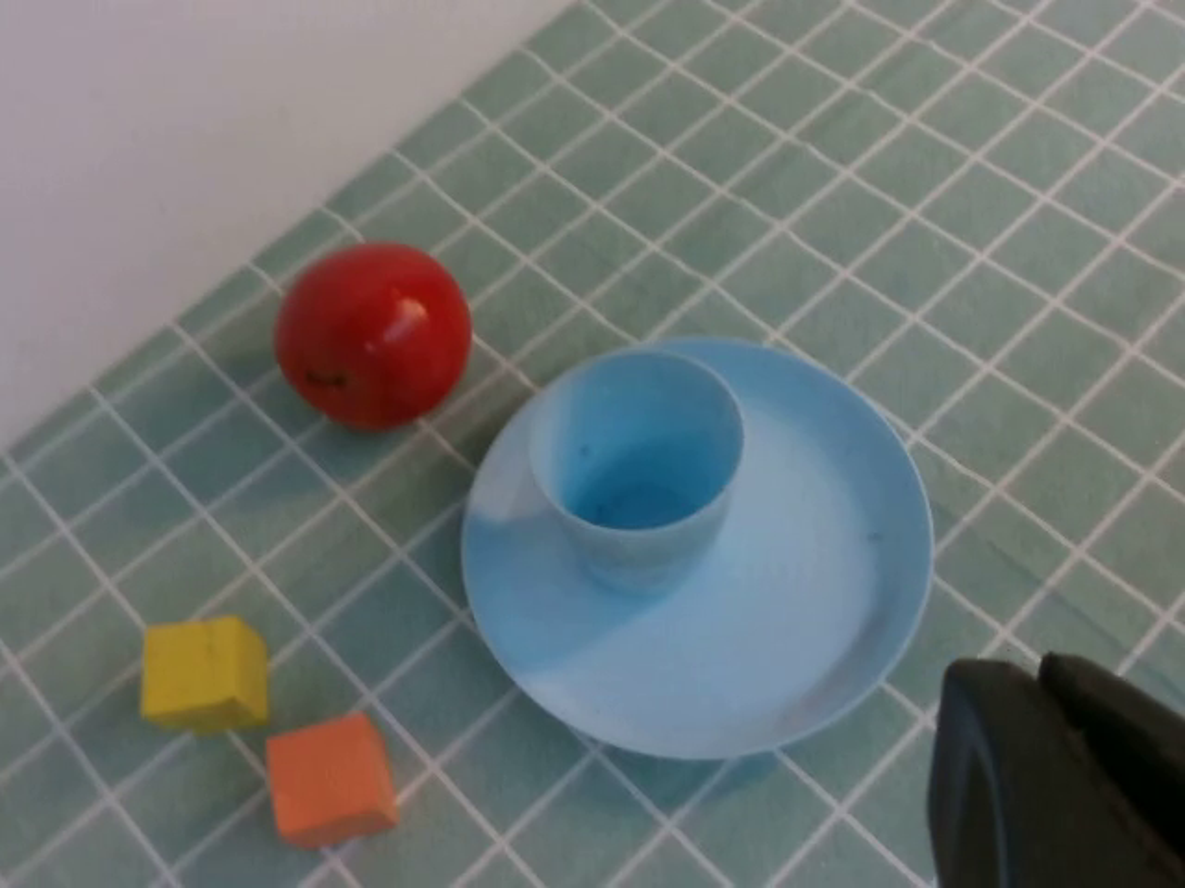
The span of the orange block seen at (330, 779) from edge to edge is 4.2 centimetres.
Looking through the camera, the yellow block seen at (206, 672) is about 41.8 centimetres away.
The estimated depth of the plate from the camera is 45.7 centimetres.
